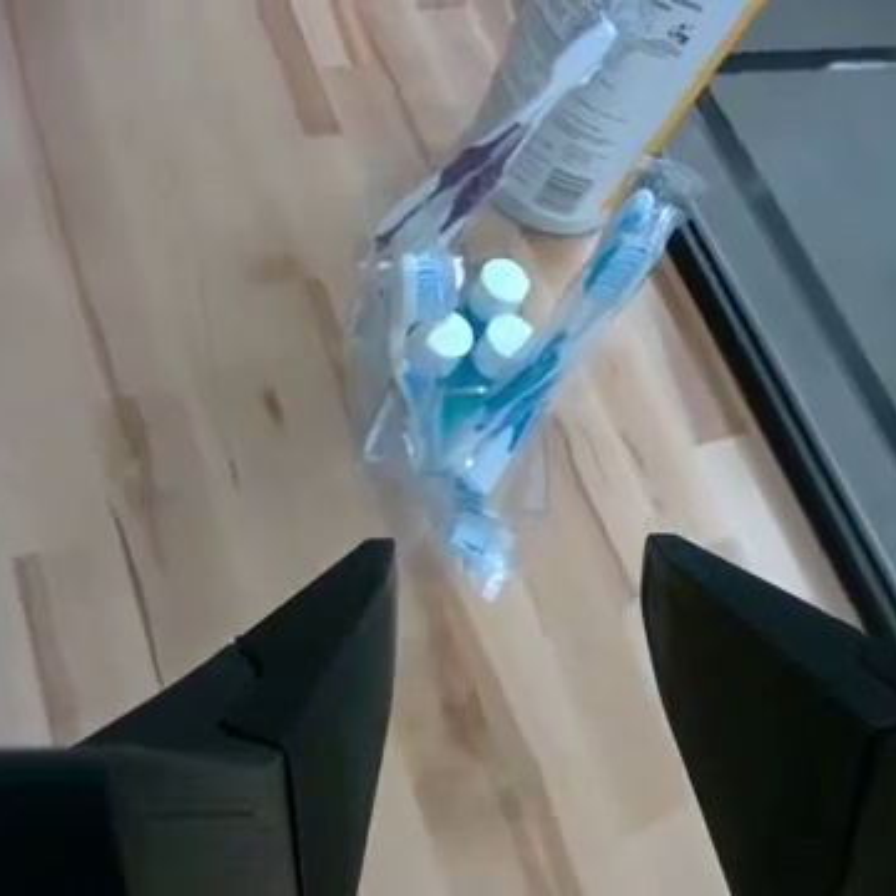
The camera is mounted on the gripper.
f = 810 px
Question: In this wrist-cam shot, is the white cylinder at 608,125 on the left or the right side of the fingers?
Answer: right

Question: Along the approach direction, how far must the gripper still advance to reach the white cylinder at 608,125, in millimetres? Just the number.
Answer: 355

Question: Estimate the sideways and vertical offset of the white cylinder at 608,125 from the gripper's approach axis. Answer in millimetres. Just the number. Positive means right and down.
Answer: (66, -62)

